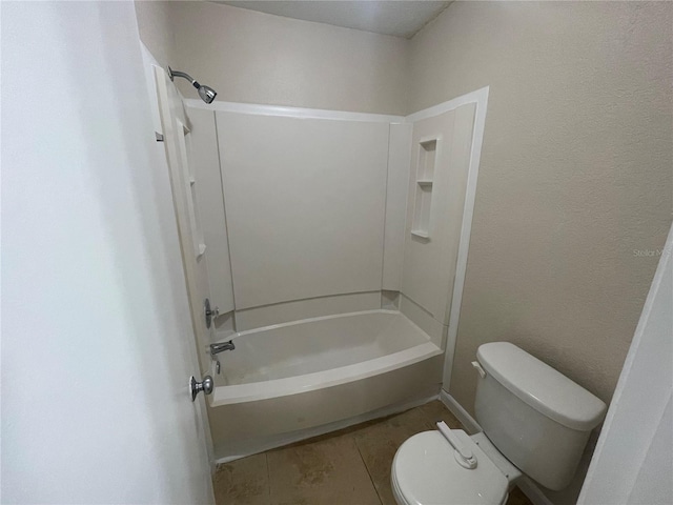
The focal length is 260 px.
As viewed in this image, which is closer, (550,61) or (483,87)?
(550,61)

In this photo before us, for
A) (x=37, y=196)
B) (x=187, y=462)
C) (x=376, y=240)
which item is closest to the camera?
(x=37, y=196)

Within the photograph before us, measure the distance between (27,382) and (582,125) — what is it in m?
1.52

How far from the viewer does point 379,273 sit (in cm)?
225

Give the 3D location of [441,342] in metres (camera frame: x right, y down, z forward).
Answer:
(0.69, 0.59, 1.74)

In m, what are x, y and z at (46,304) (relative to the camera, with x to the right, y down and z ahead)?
(-0.29, 0.05, 0.26)

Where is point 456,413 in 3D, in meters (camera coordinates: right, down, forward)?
(0.78, 1.05, 1.71)

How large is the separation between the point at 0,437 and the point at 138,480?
29 centimetres

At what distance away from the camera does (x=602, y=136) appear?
93 cm

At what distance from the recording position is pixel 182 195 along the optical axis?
3.72ft

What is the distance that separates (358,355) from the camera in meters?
2.22

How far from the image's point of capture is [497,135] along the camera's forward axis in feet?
4.29

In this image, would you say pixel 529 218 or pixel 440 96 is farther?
pixel 440 96

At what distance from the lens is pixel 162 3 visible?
127 centimetres

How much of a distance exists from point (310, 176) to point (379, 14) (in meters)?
1.06

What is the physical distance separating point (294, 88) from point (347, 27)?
0.54m

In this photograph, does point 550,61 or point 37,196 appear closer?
point 37,196

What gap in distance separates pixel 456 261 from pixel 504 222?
376 mm

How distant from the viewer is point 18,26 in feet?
0.80

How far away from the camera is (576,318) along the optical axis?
1043mm

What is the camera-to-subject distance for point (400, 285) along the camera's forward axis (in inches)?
88.3

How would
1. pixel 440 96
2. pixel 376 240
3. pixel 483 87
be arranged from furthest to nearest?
1. pixel 376 240
2. pixel 440 96
3. pixel 483 87

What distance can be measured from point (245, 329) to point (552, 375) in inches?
72.4
